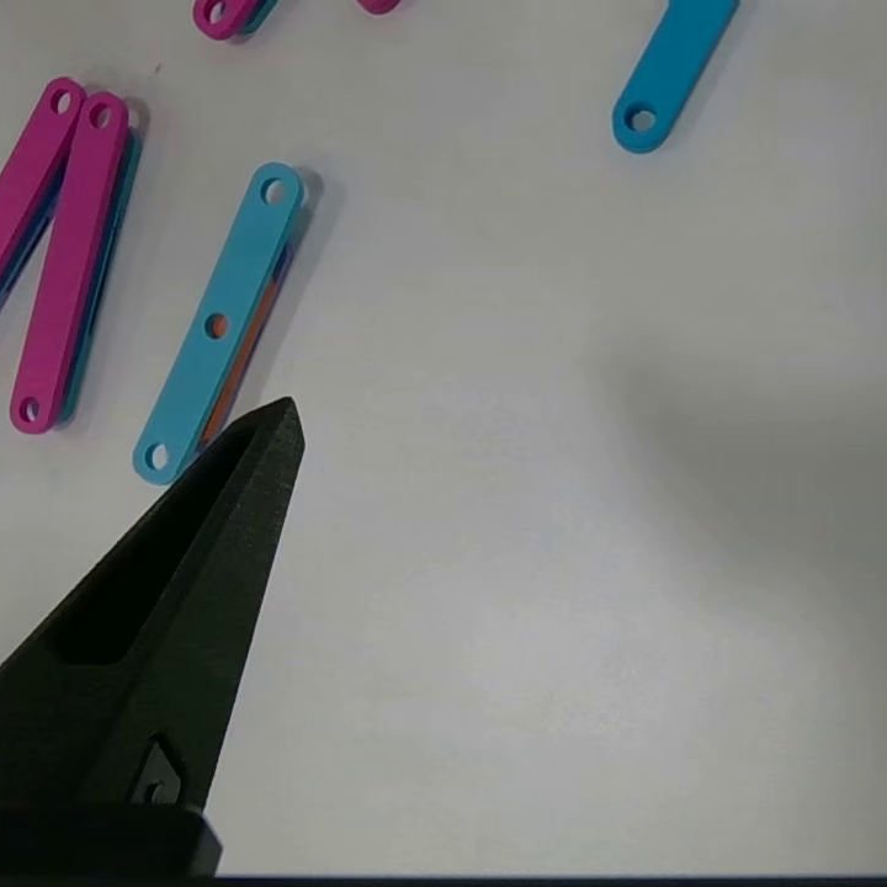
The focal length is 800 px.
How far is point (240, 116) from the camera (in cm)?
29.2
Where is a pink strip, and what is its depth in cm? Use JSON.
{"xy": [6, 217], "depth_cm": 30.3}
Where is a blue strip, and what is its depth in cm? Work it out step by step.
Pixel: (685, 38)
Edges: (643, 55), (696, 82)
Size in pixels = √((696 − 643)² + (82 − 55)²) = 59 px
Physical size ≈ 1.8 cm
Depth = focal length × physical size ÷ size in pixels = 800 × 1.8 ÷ 59 = 24.4 cm
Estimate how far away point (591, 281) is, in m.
0.254
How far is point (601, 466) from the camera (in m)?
0.249
